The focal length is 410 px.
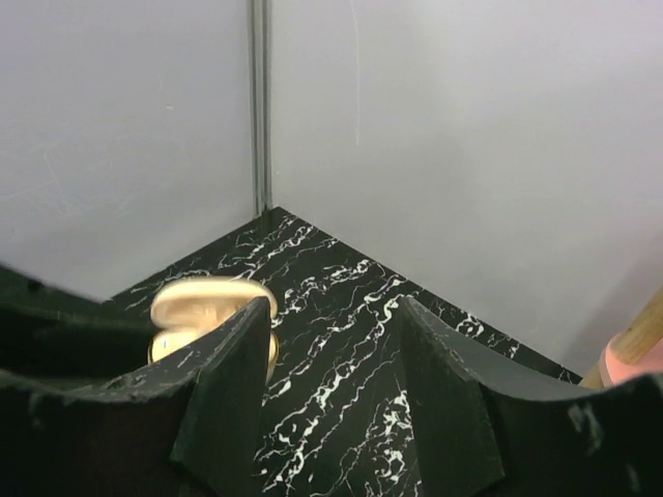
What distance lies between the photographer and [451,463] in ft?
0.26

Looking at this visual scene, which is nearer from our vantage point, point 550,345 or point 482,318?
point 550,345

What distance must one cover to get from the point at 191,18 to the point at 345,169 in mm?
355

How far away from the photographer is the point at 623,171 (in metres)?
0.50

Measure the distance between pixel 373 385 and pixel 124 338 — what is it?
50.1cm

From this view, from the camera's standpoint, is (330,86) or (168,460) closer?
(168,460)

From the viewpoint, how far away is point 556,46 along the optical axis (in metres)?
0.48

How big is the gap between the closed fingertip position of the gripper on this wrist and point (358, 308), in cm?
60.0

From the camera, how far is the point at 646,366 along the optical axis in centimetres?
44.9

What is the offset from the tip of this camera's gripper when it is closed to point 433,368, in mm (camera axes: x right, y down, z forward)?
(24, 7, -56)

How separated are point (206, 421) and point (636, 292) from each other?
65.2 cm

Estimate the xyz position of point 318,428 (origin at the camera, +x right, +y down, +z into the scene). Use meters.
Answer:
(-0.024, 0.243, 0.561)

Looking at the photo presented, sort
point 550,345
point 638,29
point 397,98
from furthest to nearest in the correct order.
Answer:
point 550,345 → point 397,98 → point 638,29

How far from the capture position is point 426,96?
1.999 feet

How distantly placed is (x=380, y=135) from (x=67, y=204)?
50.9cm

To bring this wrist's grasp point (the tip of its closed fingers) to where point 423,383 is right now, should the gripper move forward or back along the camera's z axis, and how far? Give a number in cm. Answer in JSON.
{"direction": "back", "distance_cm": 4.4}

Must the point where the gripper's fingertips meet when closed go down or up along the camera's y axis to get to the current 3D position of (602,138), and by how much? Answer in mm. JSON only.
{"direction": "up", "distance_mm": 161}

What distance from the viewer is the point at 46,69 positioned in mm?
516

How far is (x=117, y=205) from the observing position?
0.68m

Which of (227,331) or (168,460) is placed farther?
(227,331)

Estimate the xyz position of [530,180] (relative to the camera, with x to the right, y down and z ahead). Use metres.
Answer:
(0.278, -0.103, 0.574)

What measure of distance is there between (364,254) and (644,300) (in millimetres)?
482

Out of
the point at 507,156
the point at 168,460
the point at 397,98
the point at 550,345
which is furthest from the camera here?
the point at 550,345

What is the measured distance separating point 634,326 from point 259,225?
0.69 m

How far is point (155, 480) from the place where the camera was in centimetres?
6.3

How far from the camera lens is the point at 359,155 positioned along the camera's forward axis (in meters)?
0.74

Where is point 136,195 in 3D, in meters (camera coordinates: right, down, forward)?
(-0.346, -0.100, 0.701)
